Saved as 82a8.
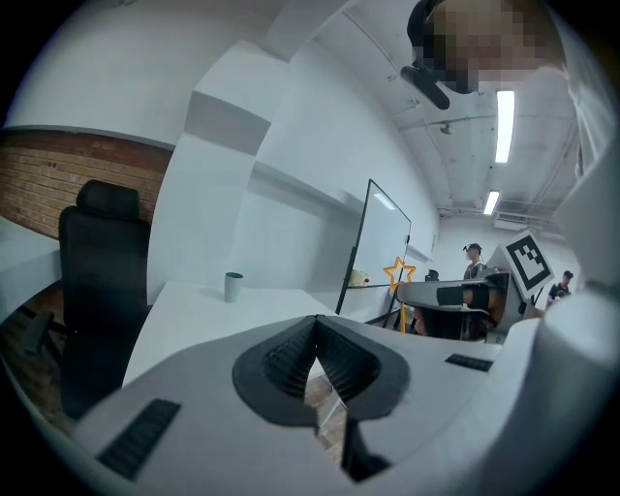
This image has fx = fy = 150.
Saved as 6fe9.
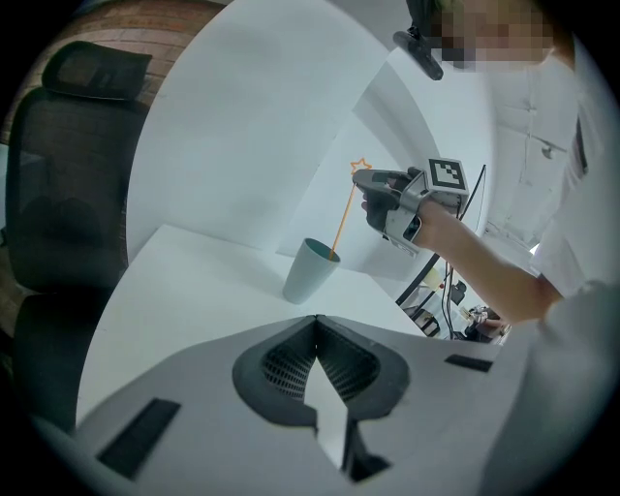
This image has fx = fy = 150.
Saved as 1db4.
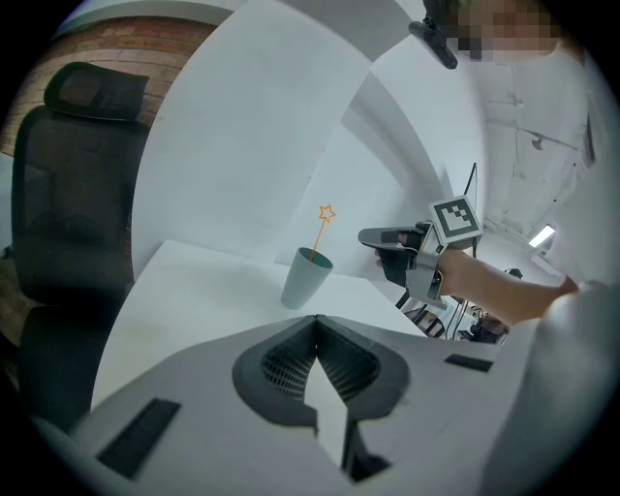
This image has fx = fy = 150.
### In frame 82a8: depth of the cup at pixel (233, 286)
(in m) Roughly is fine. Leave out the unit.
0.55

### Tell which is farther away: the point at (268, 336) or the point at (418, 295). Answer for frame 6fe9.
point at (418, 295)

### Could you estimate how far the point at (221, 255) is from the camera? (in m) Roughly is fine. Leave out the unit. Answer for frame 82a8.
0.67

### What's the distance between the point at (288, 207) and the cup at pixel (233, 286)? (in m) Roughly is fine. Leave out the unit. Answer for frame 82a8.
0.67

